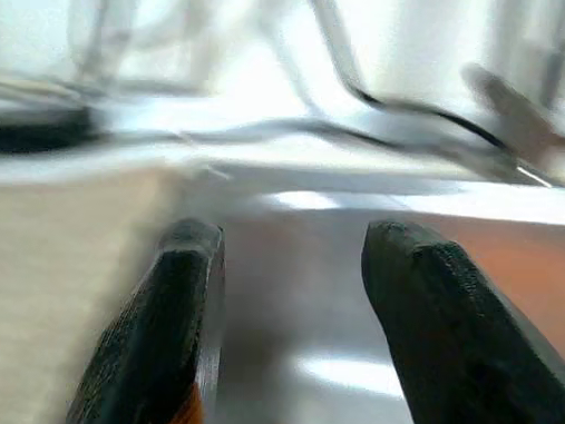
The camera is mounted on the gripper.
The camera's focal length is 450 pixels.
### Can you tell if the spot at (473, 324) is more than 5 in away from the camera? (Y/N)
N.

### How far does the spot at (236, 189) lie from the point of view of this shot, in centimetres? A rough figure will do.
35 cm.

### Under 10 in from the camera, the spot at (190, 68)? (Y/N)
N.

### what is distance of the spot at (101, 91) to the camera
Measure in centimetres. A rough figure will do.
45 cm.

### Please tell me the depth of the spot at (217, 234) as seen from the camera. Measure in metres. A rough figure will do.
0.09 m.

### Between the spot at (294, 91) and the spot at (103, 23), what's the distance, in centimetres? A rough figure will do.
20 cm.

